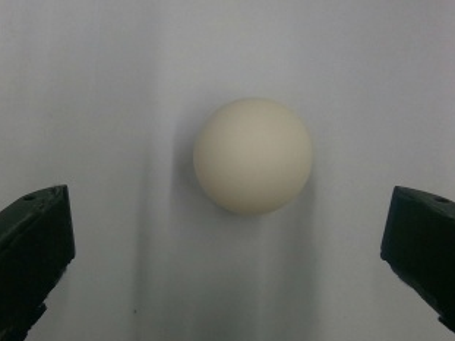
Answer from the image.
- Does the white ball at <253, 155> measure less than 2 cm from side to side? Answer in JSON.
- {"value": false}
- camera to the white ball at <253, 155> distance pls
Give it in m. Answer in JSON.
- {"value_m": 0.097}
